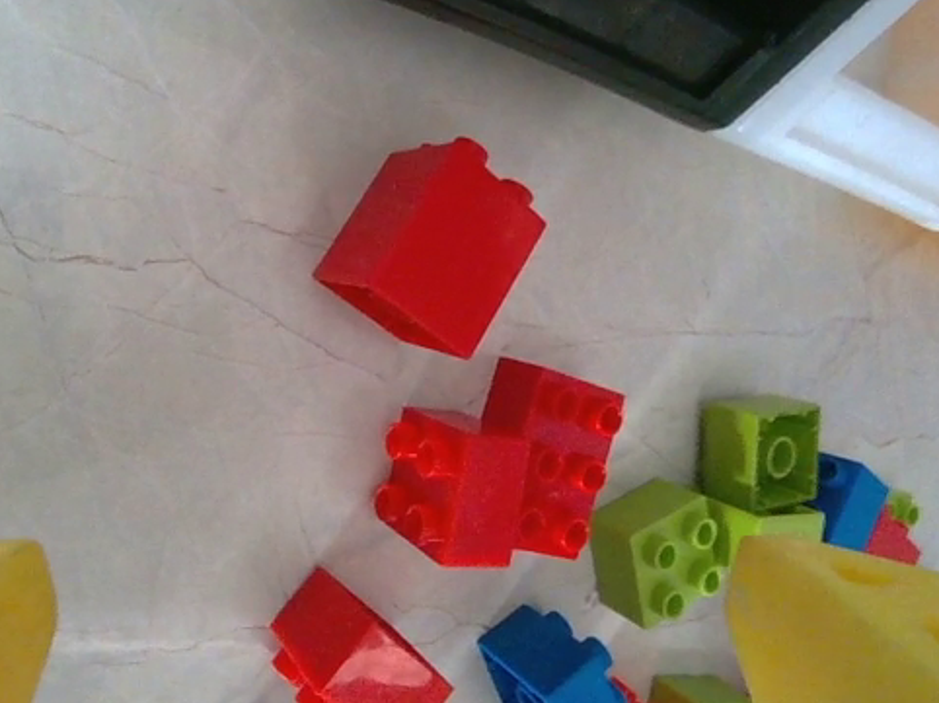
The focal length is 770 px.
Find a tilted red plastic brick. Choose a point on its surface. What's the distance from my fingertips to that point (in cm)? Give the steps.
Where the fingertips would meet: pixel (388, 578), depth ≈ 9.3 cm
Tilted red plastic brick: pixel (431, 246), depth ≈ 16.8 cm
Forward = object depth - fingertip depth = 16.8 - 9.3 = 7.5 cm
Right of the fingertips ≈ 1.0 cm
Down from the fingertips ≈ -4.4 cm
Total distance = √(forward² + right² + down²) = √(7.5² + 1.0² + (-4.4)²) = 8.8 cm
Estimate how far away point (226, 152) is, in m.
0.18
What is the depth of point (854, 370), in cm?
29.2
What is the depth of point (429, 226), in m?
0.17
